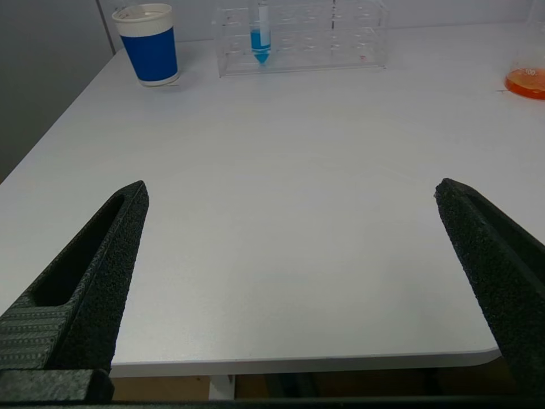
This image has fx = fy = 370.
Question: Could you check which is nearer to the camera, the surface at (226, 201) or the surface at (298, 319)?
Answer: surface at (298, 319)

Question: I'd like to know how much farther the surface at (181, 247) is than the surface at (493, 341) from where the camera is. Report lengths in centimetres. Just the number.
Answer: 7.1

Question: How much further away from here is the surface at (218, 261) than the surface at (310, 356) (centimetres)? Just the number.
Answer: 5.8

Question: Guess how far the surface at (136, 357) is from the lens. Report lengths in centimetres. Just the number.
Answer: 21.8

